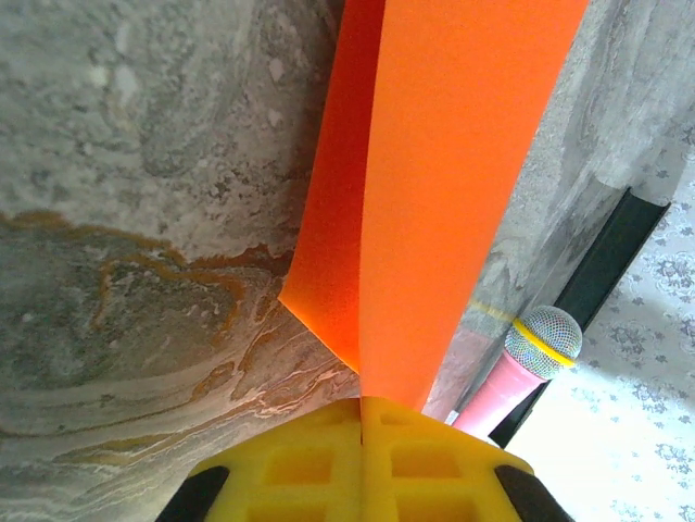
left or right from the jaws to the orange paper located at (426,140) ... right
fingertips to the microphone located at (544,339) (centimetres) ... 25.5
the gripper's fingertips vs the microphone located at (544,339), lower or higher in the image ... lower
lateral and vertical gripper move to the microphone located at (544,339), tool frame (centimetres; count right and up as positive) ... (13.5, -11.2)
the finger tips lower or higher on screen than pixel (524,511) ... higher
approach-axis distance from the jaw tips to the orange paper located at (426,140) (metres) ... 0.018
